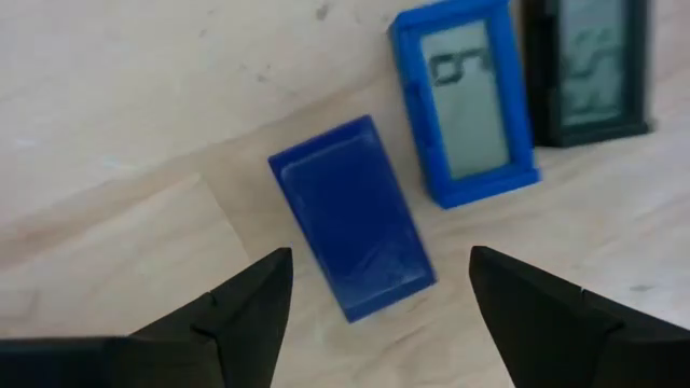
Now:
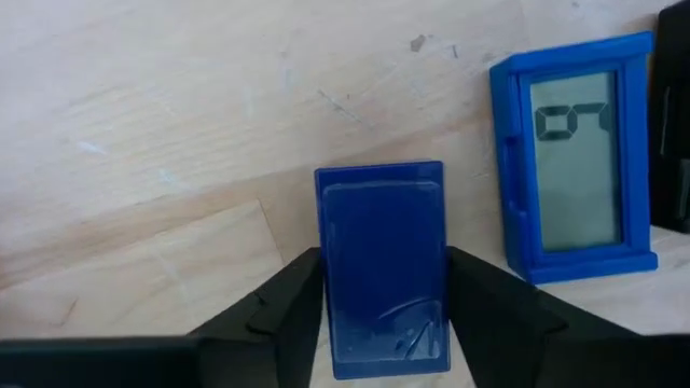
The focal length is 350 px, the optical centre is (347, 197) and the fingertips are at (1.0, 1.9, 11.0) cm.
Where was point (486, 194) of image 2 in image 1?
[401, 137]
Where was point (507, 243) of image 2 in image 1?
[425, 177]
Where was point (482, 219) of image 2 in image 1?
[403, 160]
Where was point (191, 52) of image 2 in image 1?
[111, 40]
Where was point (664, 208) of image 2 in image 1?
[541, 131]
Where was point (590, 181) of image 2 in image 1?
[480, 115]
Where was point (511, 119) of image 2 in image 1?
[409, 68]
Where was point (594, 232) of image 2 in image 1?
[490, 157]
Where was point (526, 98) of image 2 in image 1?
[418, 49]
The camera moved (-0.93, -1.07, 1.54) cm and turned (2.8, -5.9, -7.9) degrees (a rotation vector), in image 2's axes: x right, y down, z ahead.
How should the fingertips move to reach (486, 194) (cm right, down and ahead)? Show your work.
Match in image 1: (401, 137)
Lens distortion: small
Corrected for the turn = (401, 137) rotated by (-2.8, 5.9, 7.9) degrees = (445, 164)
Shift in x = 445 - 486 = -41 px
Pixels from centre = 445 - 347 = 98 px
Depth = (focal length * move right - pixels from centre * move ahead) / shift = (350 * (-0.93) - 98 * 1.54) / (-41) = (-325.5 - 150.92) / (-41) = -476.42 / (-41) = 11.6 cm
Right of the camera = (x - centre x) * depth / focal length = (486 - 347) * 11.6 / 350 = 4.6 cm
Down from the camera = (y - centre y) * depth / focal length = (194 - 197) * 11.6 / 350 = -0.1 cm
Offset = (right, down, depth) - fingertips = (4.6, -0.1, 11.6) - (1.0, 1.9, 11.0) = (3.6, -2.0, 0.6) cm
Is that point where the fingertips would close? maybe
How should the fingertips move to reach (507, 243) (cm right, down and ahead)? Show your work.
Match in image 1: (425, 177)
Lens distortion: small
Corrected for the turn = (425, 177) rotated by (-2.8, 5.9, 7.9) degrees = (465, 207)
Shift in x = 465 - 507 = -42 px
Pixels from centre = 465 - 347 = 118 px
Depth = (focal length * move right - pixels from centre * move ahead) / shift = (350 * (-0.93) - 118 * 1.54) / (-42) = (-325.5 - 181.72) / (-42) = -507.22 / (-42) = 12.1 cm
Right of the camera = (x - centre x) * depth / focal length = (507 - 347) * 12.1 / 350 = 5.5 cm
Down from the camera = (y - centre y) * depth / focal length = (243 - 197) * 12.1 / 350 = 1.6 cm
Offset = (right, down, depth) - fingertips = (5.5, 1.6, 12.1) - (1.0, 1.9, 11.0) = (4.5, -0.3, 1.1) cm
Is that point where the fingertips would close? maybe
